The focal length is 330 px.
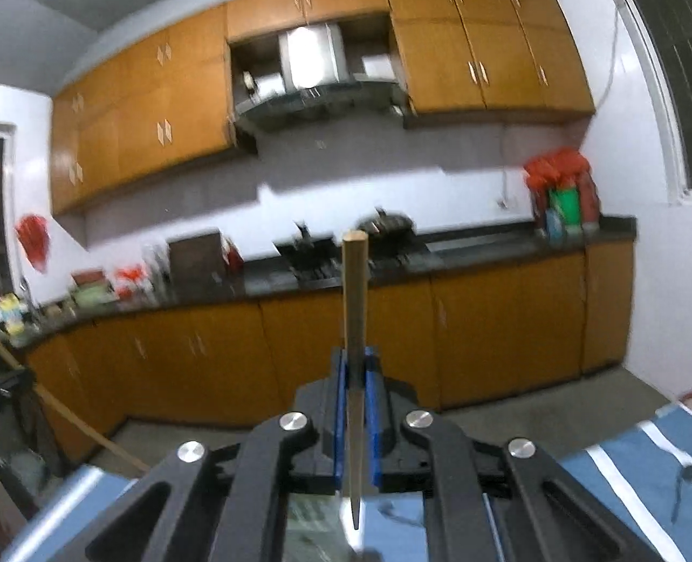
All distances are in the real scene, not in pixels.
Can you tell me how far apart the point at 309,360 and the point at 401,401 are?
4.826ft

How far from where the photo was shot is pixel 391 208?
1.92 m

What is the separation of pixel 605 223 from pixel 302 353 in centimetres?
185.8

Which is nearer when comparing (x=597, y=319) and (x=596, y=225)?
(x=597, y=319)

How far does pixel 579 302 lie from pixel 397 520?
1484 mm

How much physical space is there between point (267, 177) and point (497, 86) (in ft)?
4.74

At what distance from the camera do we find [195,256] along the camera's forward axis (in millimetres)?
2013

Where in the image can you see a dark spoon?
(688, 473)

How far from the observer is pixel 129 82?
148.9cm

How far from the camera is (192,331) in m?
1.53

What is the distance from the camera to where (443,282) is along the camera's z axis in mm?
1396

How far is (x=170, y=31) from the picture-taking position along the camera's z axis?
140.3 cm

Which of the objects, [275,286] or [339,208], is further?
[339,208]

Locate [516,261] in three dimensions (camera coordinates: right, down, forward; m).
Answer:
(0.765, -0.084, 1.350)

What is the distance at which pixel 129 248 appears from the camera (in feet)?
6.91

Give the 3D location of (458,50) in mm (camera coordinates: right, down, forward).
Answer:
(581, -1208, 1355)

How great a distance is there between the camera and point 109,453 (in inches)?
54.06
